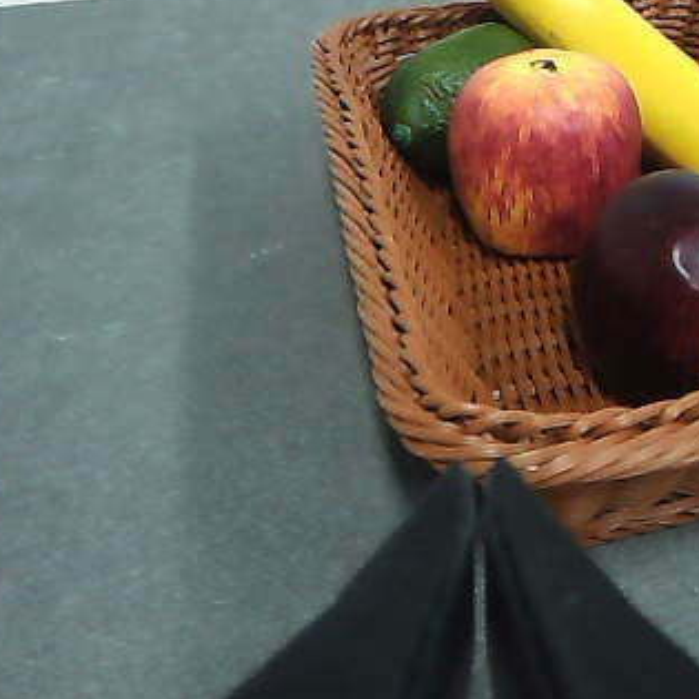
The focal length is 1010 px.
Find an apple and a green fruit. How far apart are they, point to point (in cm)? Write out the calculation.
Apple: at (544, 125), depth ≈ 33.2 cm
Green fruit: at (422, 92), depth ≈ 39.4 cm
Difference in the image plane ≈ 4.9 cm
Depth difference = 39.4 - 33.2 = 6.2 cm
Total distance = √(difference in the image plane² + depth difference²) = √(4.9² + 6.2²) = 7.9 cm
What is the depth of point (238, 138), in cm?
49.0
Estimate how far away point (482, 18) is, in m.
0.457
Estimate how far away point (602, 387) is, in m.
0.312
